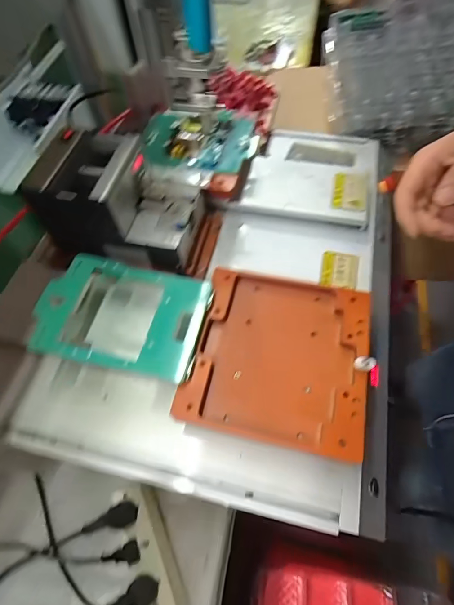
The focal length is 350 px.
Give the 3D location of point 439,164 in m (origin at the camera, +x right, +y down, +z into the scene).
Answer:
(0.200, -0.130, 0.328)

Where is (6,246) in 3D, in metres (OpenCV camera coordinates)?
(-0.407, -0.102, 0.643)

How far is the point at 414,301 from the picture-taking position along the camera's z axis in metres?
1.477

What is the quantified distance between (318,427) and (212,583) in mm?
310

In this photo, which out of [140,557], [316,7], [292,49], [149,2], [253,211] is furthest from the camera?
[316,7]

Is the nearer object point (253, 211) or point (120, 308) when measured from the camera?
point (120, 308)

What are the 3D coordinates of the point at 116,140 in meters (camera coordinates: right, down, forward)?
(-0.152, -0.224, 0.482)

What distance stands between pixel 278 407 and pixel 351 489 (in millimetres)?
124

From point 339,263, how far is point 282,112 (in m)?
0.692

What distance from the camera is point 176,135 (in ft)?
1.821

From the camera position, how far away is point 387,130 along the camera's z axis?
0.657 m

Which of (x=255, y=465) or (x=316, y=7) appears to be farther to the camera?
(x=316, y=7)

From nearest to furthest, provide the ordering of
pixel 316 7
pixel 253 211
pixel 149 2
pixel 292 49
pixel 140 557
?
pixel 149 2 < pixel 140 557 < pixel 253 211 < pixel 292 49 < pixel 316 7

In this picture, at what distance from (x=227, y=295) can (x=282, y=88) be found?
2.683ft

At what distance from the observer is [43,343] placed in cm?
39.6

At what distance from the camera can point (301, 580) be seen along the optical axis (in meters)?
0.686

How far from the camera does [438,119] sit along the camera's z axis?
63.5cm

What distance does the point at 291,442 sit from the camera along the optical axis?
0.359 m

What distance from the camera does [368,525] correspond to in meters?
0.380

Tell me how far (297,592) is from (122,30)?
97.0cm

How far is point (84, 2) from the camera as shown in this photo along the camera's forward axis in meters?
0.382

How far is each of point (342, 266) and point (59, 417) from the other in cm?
44.1

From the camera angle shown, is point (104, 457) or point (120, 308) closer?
point (104, 457)
